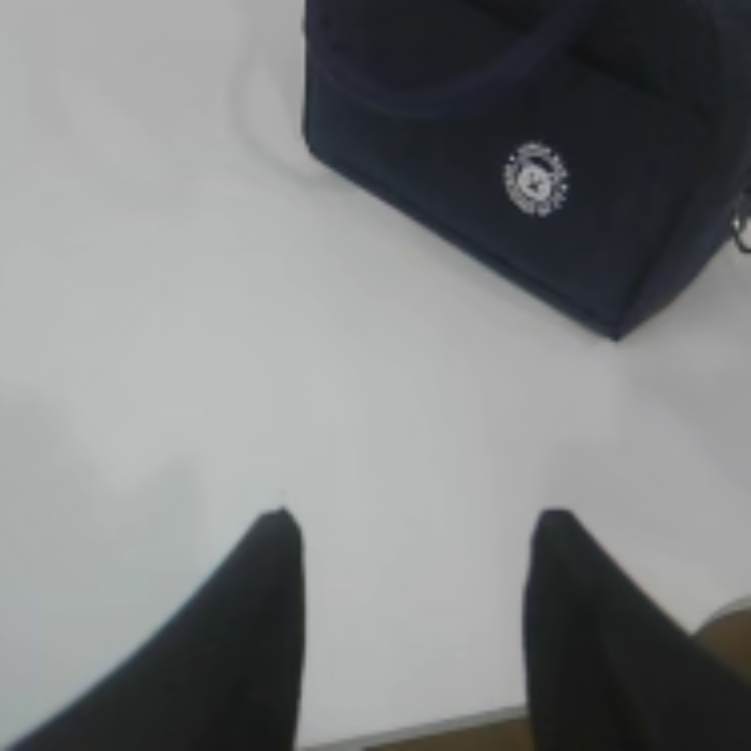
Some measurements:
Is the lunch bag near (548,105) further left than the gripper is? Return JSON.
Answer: {"answer": false}
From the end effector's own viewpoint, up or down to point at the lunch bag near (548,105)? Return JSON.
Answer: {"answer": "up"}
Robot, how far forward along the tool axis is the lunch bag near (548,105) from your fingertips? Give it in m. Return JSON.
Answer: {"answer_m": 0.293}
